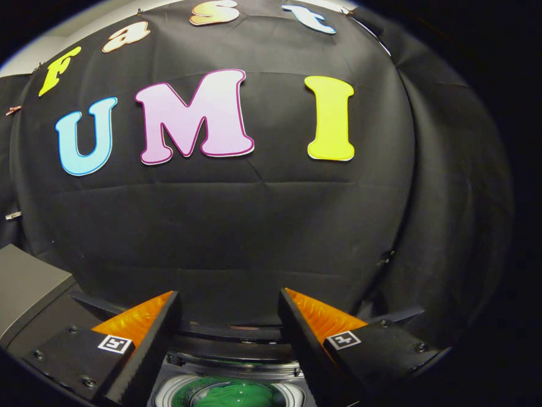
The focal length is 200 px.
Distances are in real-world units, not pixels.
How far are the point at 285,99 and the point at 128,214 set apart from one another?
67.7 centimetres

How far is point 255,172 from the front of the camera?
561mm

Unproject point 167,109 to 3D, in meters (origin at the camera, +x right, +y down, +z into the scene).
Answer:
(-0.292, -0.336, 0.466)

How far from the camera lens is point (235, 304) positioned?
682 mm

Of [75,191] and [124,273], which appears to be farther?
[124,273]

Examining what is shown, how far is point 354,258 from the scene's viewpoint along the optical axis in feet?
2.207

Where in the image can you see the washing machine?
(231,367)

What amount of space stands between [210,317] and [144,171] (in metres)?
0.741

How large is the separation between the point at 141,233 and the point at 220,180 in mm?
364

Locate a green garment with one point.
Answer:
[235, 401]

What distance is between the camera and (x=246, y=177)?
1.845 ft

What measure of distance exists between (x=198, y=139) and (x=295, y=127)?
0.286m

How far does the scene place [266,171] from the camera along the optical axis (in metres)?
0.563

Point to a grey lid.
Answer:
(10, 287)

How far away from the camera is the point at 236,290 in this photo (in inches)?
26.17

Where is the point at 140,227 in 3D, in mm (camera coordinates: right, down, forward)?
(-448, 94, 565)

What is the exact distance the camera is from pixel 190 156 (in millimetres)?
526

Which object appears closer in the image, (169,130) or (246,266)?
(169,130)

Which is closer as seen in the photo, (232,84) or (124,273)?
(232,84)

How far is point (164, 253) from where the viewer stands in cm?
59.9
